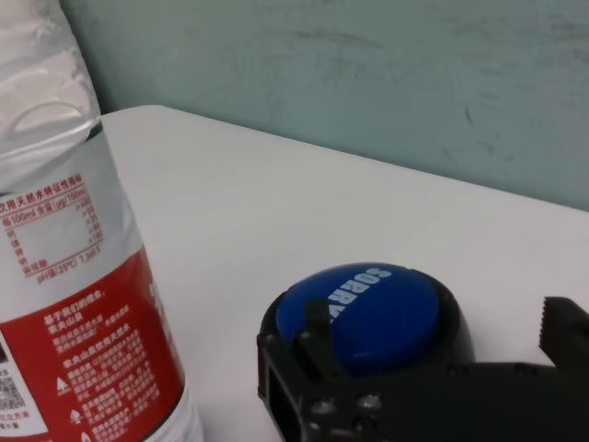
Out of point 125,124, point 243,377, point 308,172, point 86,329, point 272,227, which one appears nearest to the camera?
point 86,329

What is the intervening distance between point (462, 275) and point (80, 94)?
18.0 centimetres

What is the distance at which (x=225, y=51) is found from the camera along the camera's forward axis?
63.6cm

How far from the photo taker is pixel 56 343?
0.471ft

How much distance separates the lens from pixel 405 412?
109mm

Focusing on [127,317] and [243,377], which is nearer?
[127,317]

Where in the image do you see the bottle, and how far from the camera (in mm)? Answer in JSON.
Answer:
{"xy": [75, 277], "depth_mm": 141}

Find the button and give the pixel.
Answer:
[368,314]

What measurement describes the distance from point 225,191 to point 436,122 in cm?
16.3

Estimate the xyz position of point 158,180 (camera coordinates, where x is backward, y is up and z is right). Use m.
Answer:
(-0.441, 0.038, -0.114)

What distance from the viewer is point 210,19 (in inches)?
24.89

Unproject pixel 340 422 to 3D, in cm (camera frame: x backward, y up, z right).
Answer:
(-10.7, -3.7, 0.7)

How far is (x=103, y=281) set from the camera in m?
0.15

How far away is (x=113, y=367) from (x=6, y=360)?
26 mm

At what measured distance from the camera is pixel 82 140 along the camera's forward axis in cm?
13.9

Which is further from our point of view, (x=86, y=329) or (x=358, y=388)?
(x=86, y=329)

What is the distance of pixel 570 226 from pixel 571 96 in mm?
90

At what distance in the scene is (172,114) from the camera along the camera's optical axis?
0.62 metres

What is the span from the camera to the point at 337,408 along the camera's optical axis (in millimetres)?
111
